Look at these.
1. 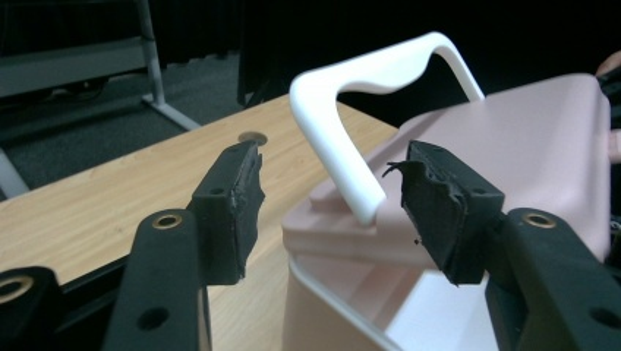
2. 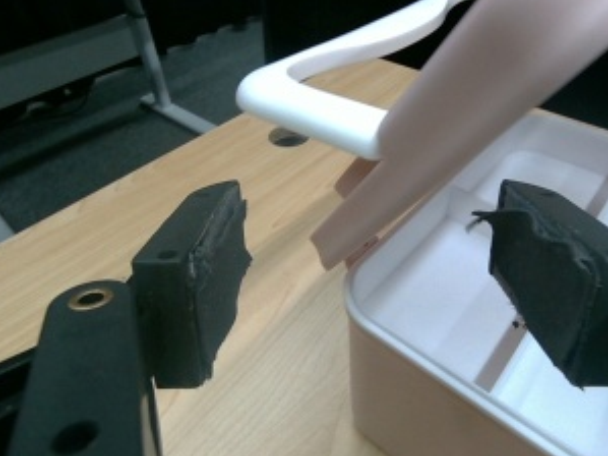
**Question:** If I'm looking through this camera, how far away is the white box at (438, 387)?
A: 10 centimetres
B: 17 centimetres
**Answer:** B

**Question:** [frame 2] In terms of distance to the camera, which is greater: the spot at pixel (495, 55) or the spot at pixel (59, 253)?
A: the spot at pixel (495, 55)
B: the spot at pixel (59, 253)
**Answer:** B

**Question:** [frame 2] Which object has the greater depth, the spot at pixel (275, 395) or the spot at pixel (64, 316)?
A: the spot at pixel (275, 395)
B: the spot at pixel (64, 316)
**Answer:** A

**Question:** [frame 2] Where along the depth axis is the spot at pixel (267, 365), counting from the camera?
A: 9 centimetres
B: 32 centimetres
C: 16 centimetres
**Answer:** B

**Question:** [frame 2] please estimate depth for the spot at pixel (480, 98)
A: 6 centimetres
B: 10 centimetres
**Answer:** B

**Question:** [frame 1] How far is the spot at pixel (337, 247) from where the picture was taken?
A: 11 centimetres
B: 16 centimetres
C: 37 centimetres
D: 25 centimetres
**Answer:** B

